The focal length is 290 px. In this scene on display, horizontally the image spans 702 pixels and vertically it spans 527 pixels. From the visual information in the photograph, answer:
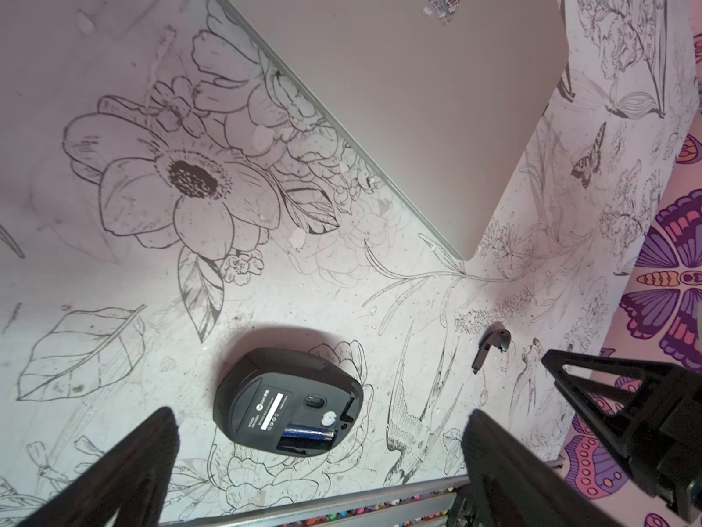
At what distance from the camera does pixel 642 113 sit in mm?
478

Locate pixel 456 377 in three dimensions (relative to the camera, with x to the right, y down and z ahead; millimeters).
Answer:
(112, 114, 334)

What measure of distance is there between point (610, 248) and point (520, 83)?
1.340 feet

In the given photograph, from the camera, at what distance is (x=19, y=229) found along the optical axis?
4.18 inches

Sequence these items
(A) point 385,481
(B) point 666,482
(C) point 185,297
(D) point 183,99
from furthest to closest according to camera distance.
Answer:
(A) point 385,481 > (B) point 666,482 > (C) point 185,297 > (D) point 183,99

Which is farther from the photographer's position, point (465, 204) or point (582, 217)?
point (582, 217)

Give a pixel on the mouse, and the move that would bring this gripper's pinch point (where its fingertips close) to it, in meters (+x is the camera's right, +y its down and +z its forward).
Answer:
(293, 400), offset (-0.025, 0.026, 0.075)

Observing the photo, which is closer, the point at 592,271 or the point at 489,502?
the point at 489,502

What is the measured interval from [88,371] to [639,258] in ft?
2.916

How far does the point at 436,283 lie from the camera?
10.85 inches

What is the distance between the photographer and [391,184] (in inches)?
8.07

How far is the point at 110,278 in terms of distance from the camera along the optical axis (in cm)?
12.8

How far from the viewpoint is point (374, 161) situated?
18.9cm

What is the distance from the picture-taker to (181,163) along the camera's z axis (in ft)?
0.444

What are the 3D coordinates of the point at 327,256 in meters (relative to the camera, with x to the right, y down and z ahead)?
(-0.017, -0.005, 0.199)

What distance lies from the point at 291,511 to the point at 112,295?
0.208 metres

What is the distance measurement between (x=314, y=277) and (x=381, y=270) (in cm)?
5.9

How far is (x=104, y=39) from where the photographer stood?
10.9 cm
